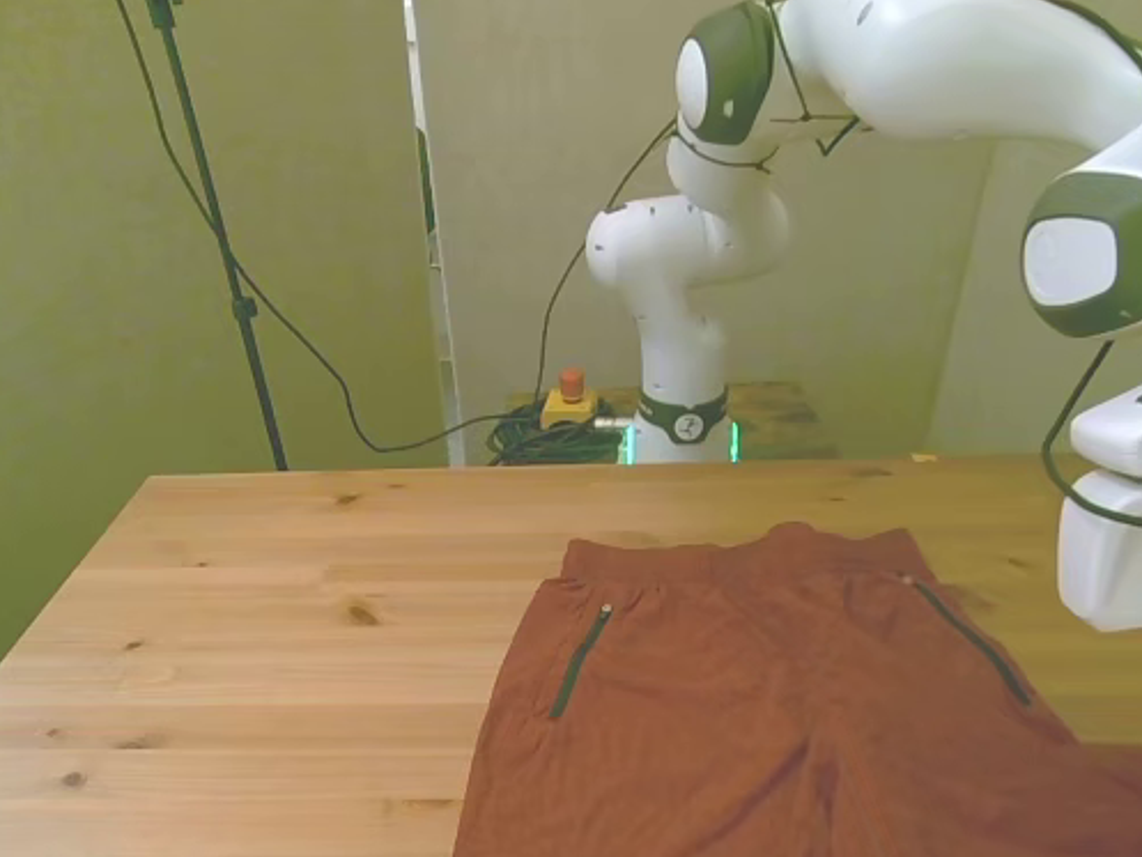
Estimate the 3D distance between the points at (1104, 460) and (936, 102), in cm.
29.7
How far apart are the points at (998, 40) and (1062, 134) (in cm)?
7.8
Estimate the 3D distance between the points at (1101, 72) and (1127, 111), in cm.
2.9
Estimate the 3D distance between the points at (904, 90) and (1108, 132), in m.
0.125
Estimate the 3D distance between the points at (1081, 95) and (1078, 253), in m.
0.191
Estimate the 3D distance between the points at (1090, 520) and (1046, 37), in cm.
32.8
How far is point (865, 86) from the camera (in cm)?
60.4
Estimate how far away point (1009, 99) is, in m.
0.584
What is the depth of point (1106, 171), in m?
0.443
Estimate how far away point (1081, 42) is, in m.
0.555
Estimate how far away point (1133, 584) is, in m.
0.431
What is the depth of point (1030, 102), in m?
0.583
